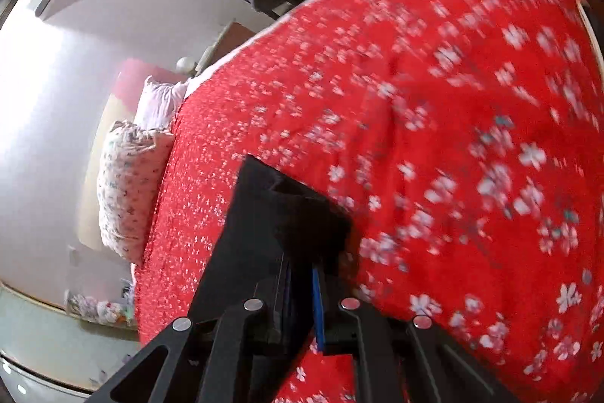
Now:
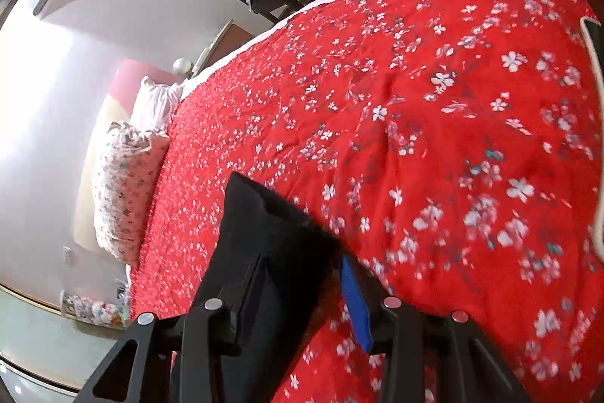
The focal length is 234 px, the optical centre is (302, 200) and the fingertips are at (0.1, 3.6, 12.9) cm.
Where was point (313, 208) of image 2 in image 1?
[321, 190]
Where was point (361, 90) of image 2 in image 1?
[366, 73]
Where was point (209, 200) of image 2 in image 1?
[214, 193]
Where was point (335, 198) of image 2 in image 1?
[343, 178]
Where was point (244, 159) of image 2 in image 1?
[249, 149]
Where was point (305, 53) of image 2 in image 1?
[308, 43]
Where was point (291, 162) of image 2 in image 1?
[296, 147]
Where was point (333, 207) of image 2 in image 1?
[341, 187]
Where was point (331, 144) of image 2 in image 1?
[336, 126]
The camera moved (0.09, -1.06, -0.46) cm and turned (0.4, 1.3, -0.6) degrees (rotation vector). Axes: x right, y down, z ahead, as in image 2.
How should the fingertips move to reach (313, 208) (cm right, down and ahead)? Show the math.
Same point in image 1: (321, 190)
Lens distortion: small
Without the rotation = (321, 190) rotated by (-0.4, -1.3, 0.6) degrees = (316, 192)
Shift in y = 192 - 208 = -16 px
Pixels from centre = 192 - 200 = -8 px
Depth = (focal length * move down - pixels from centre * move ahead) / shift = (234 * (-1.06) - (-8) * (-0.46)) / (-16) = (-248.04 - 3.68) / (-16) = -251.72 / (-16) = 15.7 cm
Right of the camera = (x - centre x) * depth / focal length = (313 - 302) * 15.7 / 234 = 0.7 cm
Down from the camera = (y - centre y) * depth / focal length = (208 - 200) * 15.7 / 234 = 0.5 cm
Offset = (right, down, depth) - fingertips = (0.7, 0.5, 15.7) - (0.1, 3.6, 12.9) = (0.6, -3.1, 2.8) cm
Between the fingers? no
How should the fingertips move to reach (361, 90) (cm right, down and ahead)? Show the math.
Same point in image 1: (366, 73)
Lens distortion: too large to triangulate
Estimated depth: about 14.7 cm
Right of the camera: about 4.1 cm
Down from the camera: about -7.7 cm
Offset = (right, down, depth) - fingertips = (4.1, -7.7, 14.7) - (0.1, 3.6, 12.9) = (4.0, -11.3, 1.8) cm
Between the fingers? no
